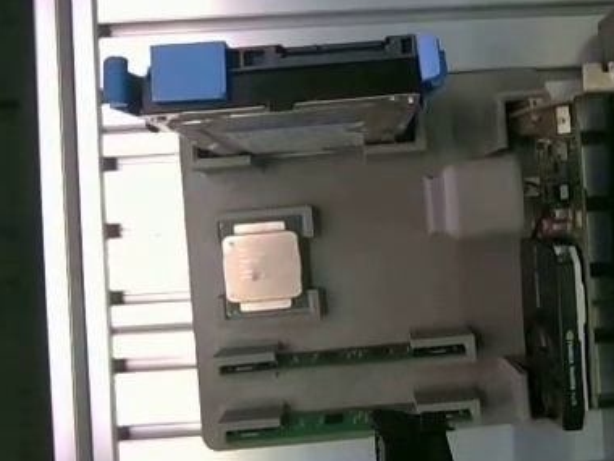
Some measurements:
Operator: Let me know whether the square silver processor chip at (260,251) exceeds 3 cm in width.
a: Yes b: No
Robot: a
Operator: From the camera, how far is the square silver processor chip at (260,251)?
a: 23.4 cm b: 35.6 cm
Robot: b
